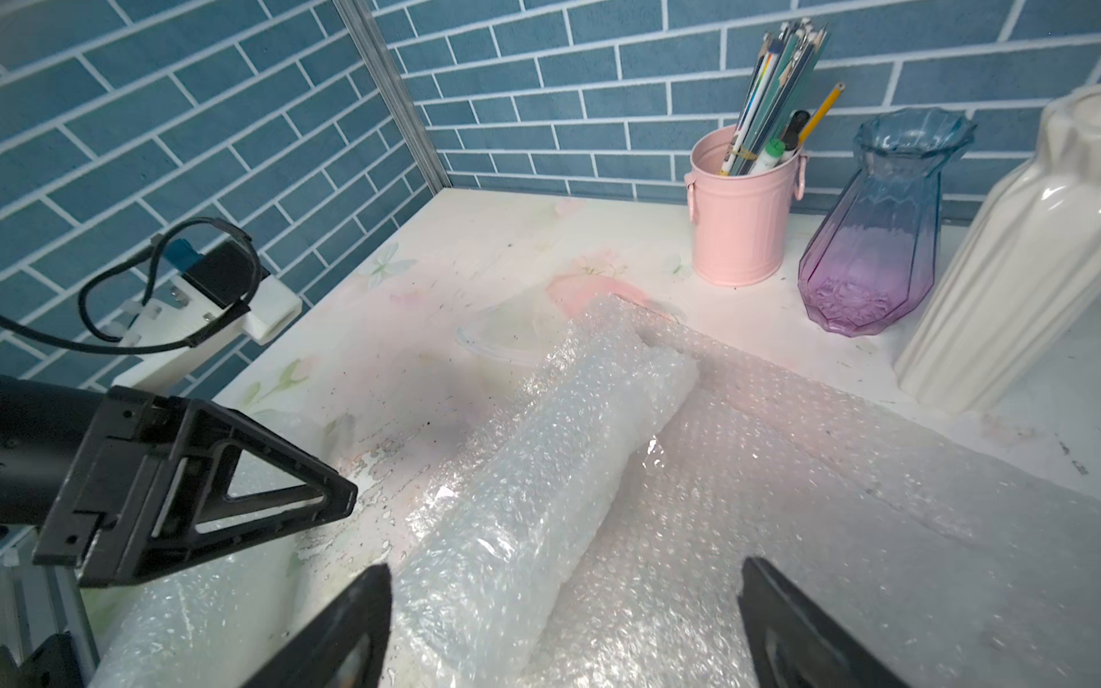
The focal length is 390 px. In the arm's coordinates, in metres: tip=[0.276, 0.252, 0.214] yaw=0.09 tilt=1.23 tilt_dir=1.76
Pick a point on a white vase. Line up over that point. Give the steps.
White vase: pixel (961, 371)
Going straight down, the gripper lands at: (644, 679)
Gap right in the picture: about 0.234 m
Gap up in the picture: about 0.143 m
Picture right, in the arm's axes = (cos(yaw), sin(yaw)) = (cos(0.09), sin(0.09)) = (0.996, 0.090)
Picture up, in the arm's axes = (-sin(yaw), cos(yaw)) = (-0.090, 0.996)
Move = gap right * picture right + gap up * picture up = 0.234 * (0.996, 0.090) + 0.143 * (-0.090, 0.996) = (0.220, 0.163) m
Goal = tip + move = (0.276, 0.252) + (0.220, 0.163) = (0.496, 0.415) m
Distance to move = sqrt(0.220^2 + 0.163^2) = 0.274 m
Lined up before the move (within 0.02 m)? 0.274 >= 0.02, so no
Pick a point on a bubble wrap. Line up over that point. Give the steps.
Bubble wrap: pixel (483, 577)
Going straight down, the gripper lands at: (644, 679)
Gap right in the picture: about -0.075 m
Gap up in the picture: about 0.036 m
Picture right, in the arm's axes = (cos(yaw), sin(yaw)) = (cos(0.09), sin(0.09)) = (0.996, 0.090)
Picture up, in the arm's axes = (-sin(yaw), cos(yaw)) = (-0.090, 0.996)
Move = gap right * picture right + gap up * picture up = -0.075 * (0.996, 0.090) + 0.036 * (-0.090, 0.996) = (-0.078, 0.029) m
Goal = tip + move = (0.276, 0.252) + (-0.078, 0.029) = (0.198, 0.281) m
Distance to move = sqrt((-0.078)^2 + 0.029^2) = 0.083 m
Lined up before the move (within 0.02 m)? 0.083 >= 0.02, so no
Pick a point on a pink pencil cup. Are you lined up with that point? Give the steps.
Pink pencil cup: pixel (740, 208)
Going straight down, the gripper lands at: (644, 679)
Gap right in the picture: about 0.141 m
Gap up in the picture: about 0.301 m
Picture right, in the arm's axes = (cos(yaw), sin(yaw)) = (cos(0.09), sin(0.09)) = (0.996, 0.090)
Picture up, in the arm's axes = (-sin(yaw), cos(yaw)) = (-0.090, 0.996)
Move = gap right * picture right + gap up * picture up = 0.141 * (0.996, 0.090) + 0.301 * (-0.090, 0.996) = (0.113, 0.312) m
Goal = tip + move = (0.276, 0.252) + (0.113, 0.312) = (0.389, 0.564) m
Distance to move = sqrt(0.113^2 + 0.312^2) = 0.332 m
Lined up (within 0.02 m)? 0.332 >= 0.02, so no
